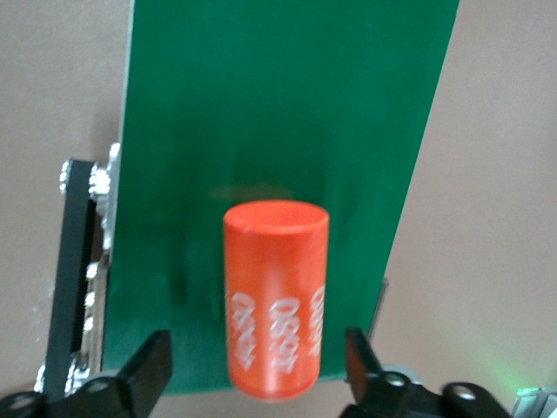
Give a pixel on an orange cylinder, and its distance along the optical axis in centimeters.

(276, 296), 13.9cm

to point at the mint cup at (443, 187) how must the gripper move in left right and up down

I can't tell, because I don't see any mint cup.

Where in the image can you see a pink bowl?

I don't see the pink bowl anywhere in the frame.

